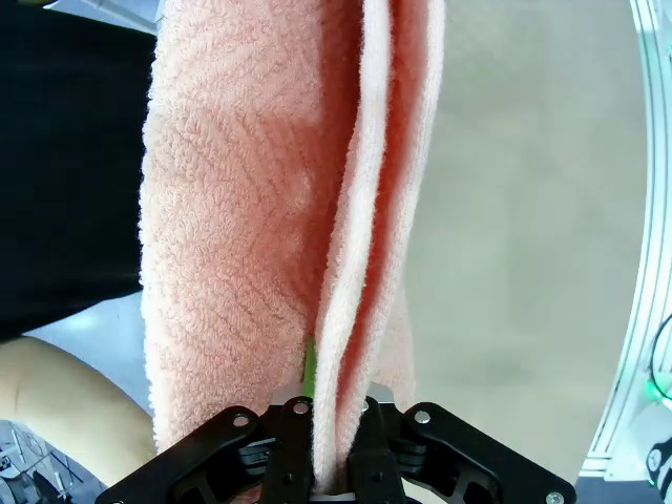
Tell me how far into the scene the point at (480, 268) sits, measured from the camera.
[a] 46.1 cm
[b] 9.8 cm
[c] 4.6 cm
[d] 21.3 cm
[a]
Would the point at (89, 317) be farther from the viewpoint than the point at (517, 246)?
[a] Yes
[b] No
[a]
Please verify whether the lens is less than 30 cm from the point at (478, 394).
[a] Yes
[b] No
[b]
What's the as-the-crow-flies distance from the point at (461, 334) to the point at (517, 246)?
[a] 5.3 cm
[b] 8.5 cm
[c] 13.6 cm
[c]
